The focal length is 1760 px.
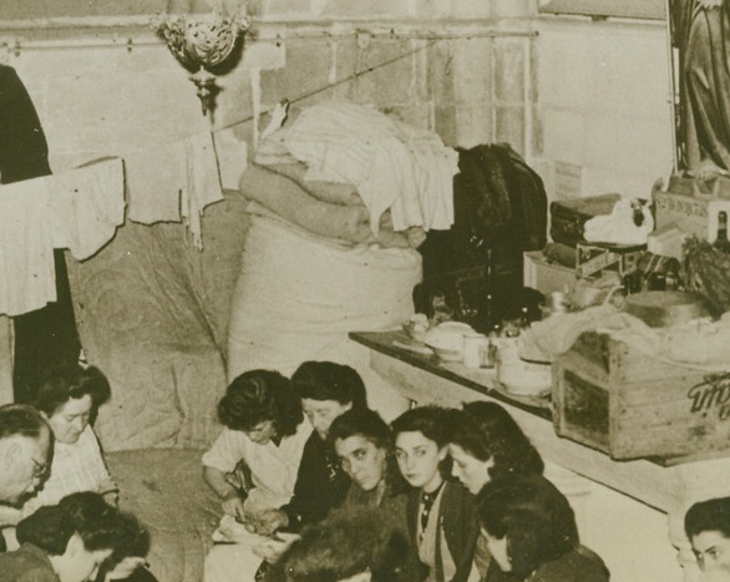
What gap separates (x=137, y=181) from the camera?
7147 mm

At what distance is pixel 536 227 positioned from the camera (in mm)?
6921

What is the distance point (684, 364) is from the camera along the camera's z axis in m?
4.91

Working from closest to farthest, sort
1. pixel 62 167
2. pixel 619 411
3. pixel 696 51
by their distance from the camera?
pixel 619 411, pixel 696 51, pixel 62 167

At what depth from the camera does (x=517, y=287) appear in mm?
6802

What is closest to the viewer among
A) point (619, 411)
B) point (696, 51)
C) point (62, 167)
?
point (619, 411)

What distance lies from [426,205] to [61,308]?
4.90 feet

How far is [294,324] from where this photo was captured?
689 centimetres

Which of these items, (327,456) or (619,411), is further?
(327,456)

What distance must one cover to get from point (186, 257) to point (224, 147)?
21.4 inches

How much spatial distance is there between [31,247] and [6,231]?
0.11m

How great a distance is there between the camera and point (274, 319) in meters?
6.93

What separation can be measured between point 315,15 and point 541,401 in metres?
2.64

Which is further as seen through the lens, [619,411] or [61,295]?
[61,295]

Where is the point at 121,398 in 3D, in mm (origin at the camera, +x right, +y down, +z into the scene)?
(-940, 414, 6859)

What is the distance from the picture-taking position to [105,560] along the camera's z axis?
5797mm

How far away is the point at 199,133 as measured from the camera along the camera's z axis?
7346mm

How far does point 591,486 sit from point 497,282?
4.31ft

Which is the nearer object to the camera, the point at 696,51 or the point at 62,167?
the point at 696,51

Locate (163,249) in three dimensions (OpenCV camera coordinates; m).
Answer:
(-0.80, -0.16, 7.08)

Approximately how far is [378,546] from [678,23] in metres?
2.08

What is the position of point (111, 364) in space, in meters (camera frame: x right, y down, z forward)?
(-0.98, 0.28, 6.88)

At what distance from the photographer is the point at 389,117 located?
738cm
